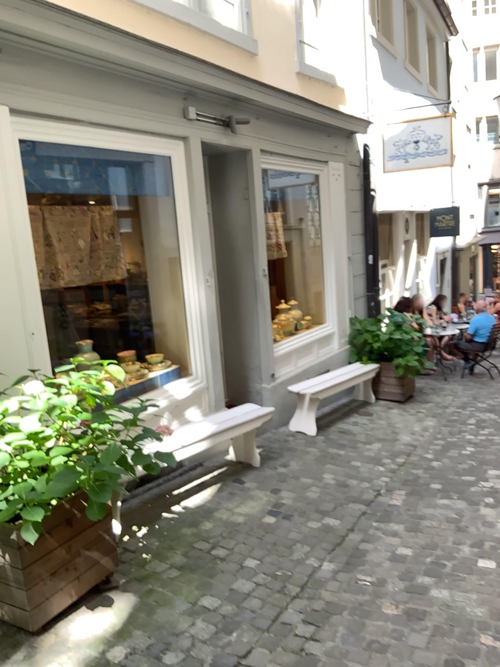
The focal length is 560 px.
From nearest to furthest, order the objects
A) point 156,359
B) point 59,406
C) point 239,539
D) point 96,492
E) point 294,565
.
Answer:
point 96,492 < point 59,406 < point 294,565 < point 239,539 < point 156,359

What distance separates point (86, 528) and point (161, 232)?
8.77 ft

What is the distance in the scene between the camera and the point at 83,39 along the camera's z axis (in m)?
3.26

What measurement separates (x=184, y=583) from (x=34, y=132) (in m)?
2.61

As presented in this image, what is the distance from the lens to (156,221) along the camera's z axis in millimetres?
4648

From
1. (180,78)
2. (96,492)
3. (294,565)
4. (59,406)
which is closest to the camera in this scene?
(96,492)

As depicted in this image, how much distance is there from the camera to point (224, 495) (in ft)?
12.9

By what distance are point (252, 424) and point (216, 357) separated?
0.79 m

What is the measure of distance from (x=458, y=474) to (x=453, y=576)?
5.23 ft

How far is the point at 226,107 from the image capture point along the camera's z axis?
15.6ft

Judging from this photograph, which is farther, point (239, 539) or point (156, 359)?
point (156, 359)

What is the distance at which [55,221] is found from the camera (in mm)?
3926

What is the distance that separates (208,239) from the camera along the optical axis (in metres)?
4.75

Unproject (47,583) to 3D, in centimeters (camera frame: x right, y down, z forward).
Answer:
(-88, 109, 242)

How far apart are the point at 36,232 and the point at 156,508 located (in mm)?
2013

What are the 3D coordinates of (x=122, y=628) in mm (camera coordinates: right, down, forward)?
(-562, 1293, 2447)

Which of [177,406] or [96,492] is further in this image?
[177,406]

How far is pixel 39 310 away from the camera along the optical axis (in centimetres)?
325

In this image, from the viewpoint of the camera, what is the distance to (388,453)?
486 cm

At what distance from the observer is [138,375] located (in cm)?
431

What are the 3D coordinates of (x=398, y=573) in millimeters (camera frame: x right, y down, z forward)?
(763, 1250, 2900)

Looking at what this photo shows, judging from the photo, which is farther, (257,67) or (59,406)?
(257,67)

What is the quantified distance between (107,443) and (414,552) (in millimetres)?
1829
